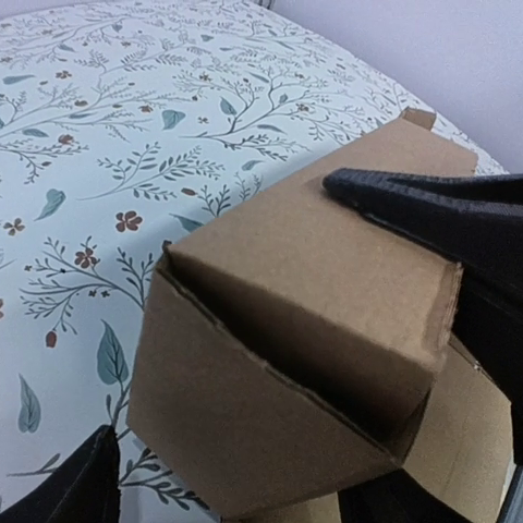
Query: Along the approach axis only, how far from the fingertips to the flowered cloth at <14, 163>? Reply in plain English.
Result: 16.3cm from the fingertips.
Query: left/right + up/down from the tool axis to the paper box at <319, 283>
Reply in plain English.
Result: 1.4cm to the right and 6.0cm up in the tool frame.
Query: Up or down, and how much, to bring the fingers in line with the flowered cloth at <14, 163> in the wrist camera picture? Reply in plain English.
Result: I'd say 5.2cm up.
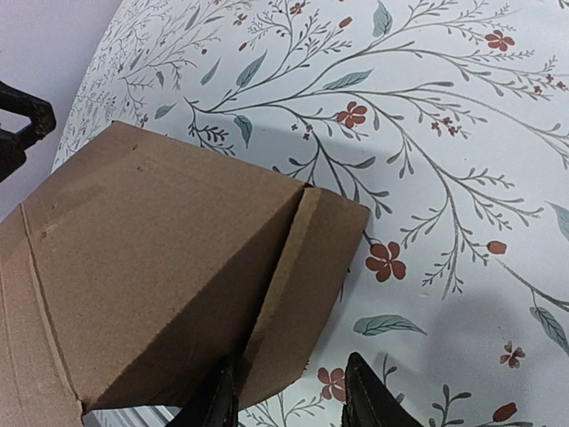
Query: Along the approach axis only, how far from the fingertips to the box at <151, 249>? Reply in plain English.
Result: 1.2cm from the fingertips.
Query: left/right + up/down from the tool axis to the box at <151, 249>
Reply in plain English.
Result: 4.3cm to the left and 3.9cm up in the tool frame.
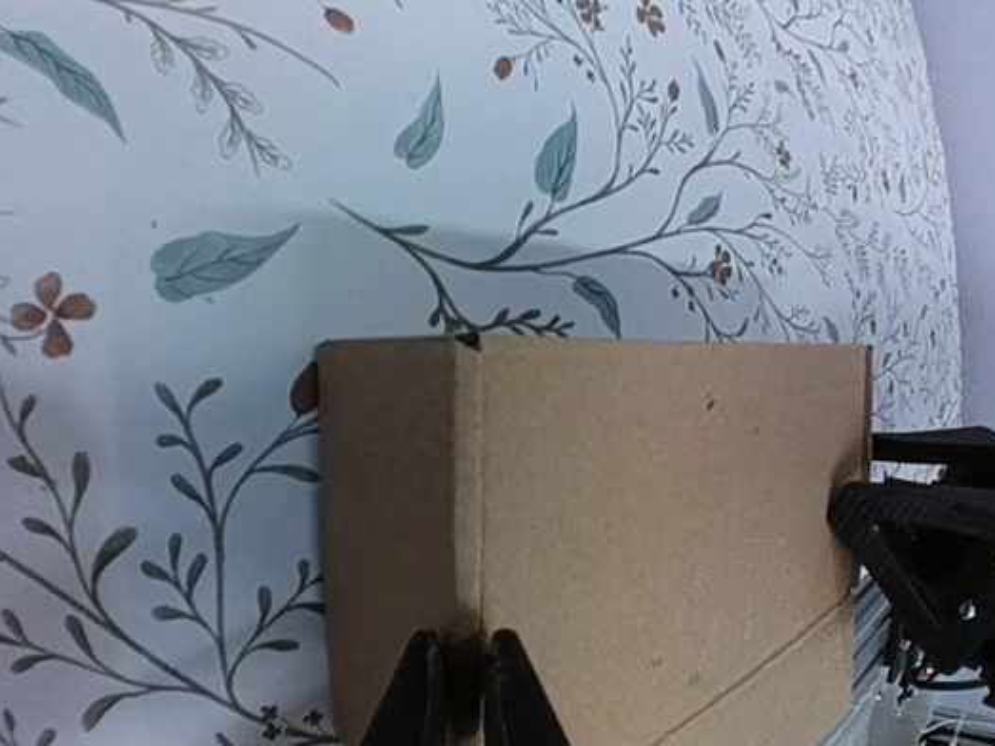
Query: Along the approach axis only, how far from the fingertips to the box at <661, 488>? Reply in plain English.
Result: 3.4cm from the fingertips.
Query: left/right + up/down from the tool axis to the box at <661, 488>
Reply in plain English.
Result: 3.8cm to the right and 0.7cm up in the tool frame.
